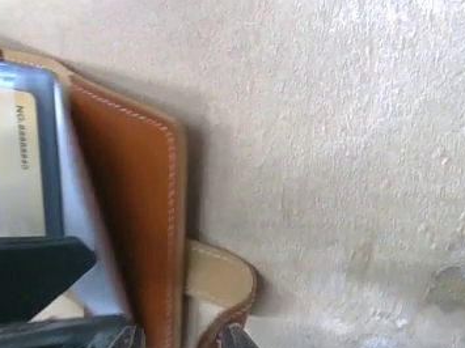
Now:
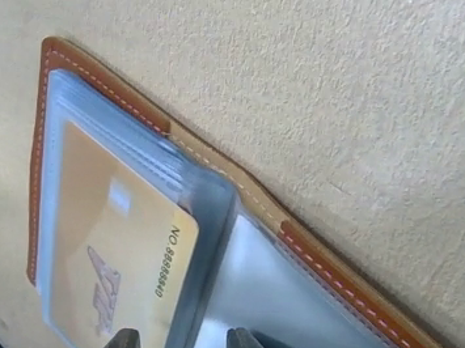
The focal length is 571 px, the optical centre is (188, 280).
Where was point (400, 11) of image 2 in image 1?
[203, 42]
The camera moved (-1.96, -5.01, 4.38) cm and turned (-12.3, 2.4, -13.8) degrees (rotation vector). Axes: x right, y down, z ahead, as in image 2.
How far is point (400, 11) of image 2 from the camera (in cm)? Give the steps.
In image 1: (203, 42)
Lens distortion: small
Corrected for the turn = (203, 42) rotated by (12.3, -2.4, 13.8) degrees = (259, -107)
Parallax in x = 259 - 400 = -141 px
Pixels from centre = 259 - 188 = 71 px
Depth = (focal length · move right - pixels from centre · move ahead) / parallax = (571 · (-1.96) - 71 · 4.38) / (-141) = (-1119.16 - 310.98) / (-141) = -1430.14 / (-141) = 10.1 cm
